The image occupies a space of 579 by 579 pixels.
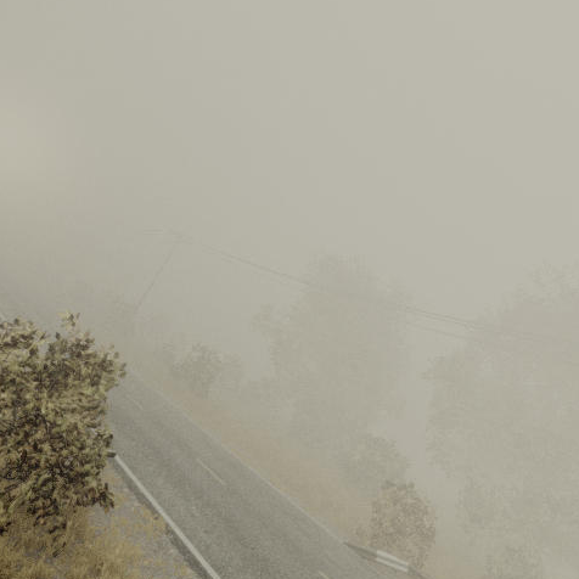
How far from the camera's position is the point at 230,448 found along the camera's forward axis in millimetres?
19726

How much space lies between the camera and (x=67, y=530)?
7.44 m

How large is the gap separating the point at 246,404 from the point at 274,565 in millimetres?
25301

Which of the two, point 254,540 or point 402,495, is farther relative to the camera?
point 402,495

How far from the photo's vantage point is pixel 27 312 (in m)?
26.2

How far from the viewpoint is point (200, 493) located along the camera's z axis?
12108mm

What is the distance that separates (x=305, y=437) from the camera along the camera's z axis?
3278 cm

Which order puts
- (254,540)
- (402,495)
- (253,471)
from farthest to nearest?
(253,471)
(402,495)
(254,540)

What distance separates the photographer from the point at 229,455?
17.7m

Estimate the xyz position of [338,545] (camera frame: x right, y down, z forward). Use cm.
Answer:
(165, 869, 1391)

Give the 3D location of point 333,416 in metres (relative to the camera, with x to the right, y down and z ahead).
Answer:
(3.52, 10.20, 32.28)

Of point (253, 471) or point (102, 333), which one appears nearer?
point (253, 471)

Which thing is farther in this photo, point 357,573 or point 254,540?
point 357,573

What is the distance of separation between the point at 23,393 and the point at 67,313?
1.64m

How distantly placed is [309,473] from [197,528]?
12.5 meters

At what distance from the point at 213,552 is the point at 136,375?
17.1 metres

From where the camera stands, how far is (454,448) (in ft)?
90.2

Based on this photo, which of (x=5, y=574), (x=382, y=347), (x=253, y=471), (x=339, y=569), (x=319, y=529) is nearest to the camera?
(x=5, y=574)

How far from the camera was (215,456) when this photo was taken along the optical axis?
53.5 ft

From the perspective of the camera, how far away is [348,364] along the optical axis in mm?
29845
